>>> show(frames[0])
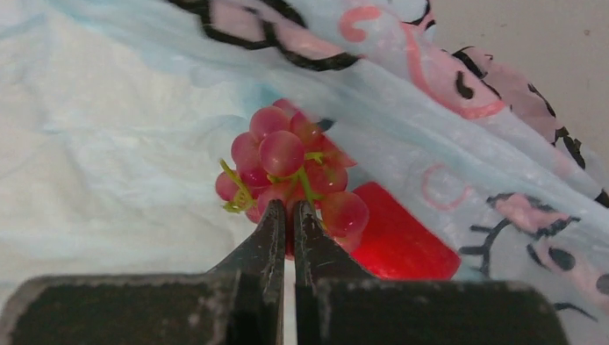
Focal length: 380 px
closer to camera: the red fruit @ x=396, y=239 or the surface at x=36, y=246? The red fruit @ x=396, y=239
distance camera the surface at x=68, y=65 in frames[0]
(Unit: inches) 10.9 inches
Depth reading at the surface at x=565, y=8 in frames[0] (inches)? 10.5 inches
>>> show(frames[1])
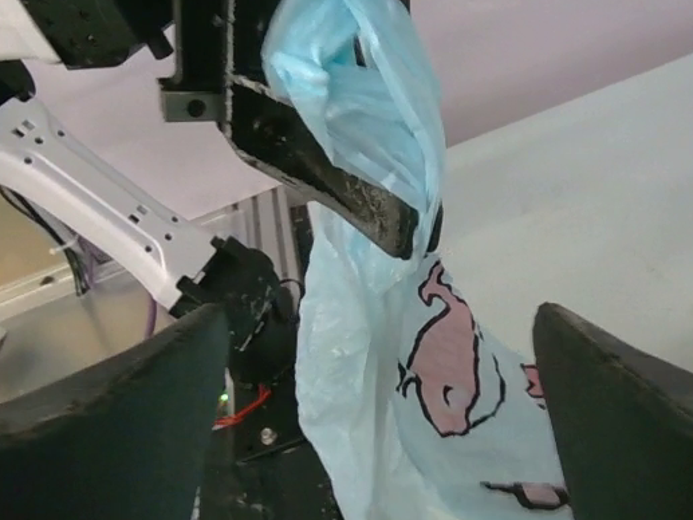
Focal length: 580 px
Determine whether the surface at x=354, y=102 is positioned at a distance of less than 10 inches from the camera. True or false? True
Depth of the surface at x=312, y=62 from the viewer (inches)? 4.6 inches
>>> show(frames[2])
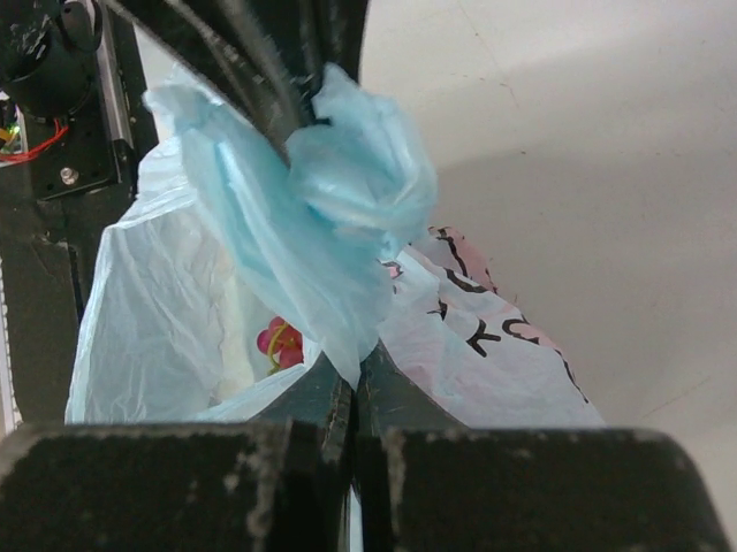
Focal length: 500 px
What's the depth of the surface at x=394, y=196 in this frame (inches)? 3.4 inches
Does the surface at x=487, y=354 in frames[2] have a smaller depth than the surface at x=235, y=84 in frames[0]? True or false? True
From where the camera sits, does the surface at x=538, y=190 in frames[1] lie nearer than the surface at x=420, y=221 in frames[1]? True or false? False
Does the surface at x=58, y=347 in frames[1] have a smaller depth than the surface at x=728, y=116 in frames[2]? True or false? False
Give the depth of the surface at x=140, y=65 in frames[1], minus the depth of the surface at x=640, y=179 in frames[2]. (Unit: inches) 11.2 inches
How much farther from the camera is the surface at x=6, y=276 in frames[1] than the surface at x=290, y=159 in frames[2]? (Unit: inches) 32.5 inches
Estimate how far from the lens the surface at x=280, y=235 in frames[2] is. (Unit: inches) 3.5 inches
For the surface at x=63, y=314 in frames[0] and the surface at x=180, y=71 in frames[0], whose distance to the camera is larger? The surface at x=180, y=71 in frames[0]
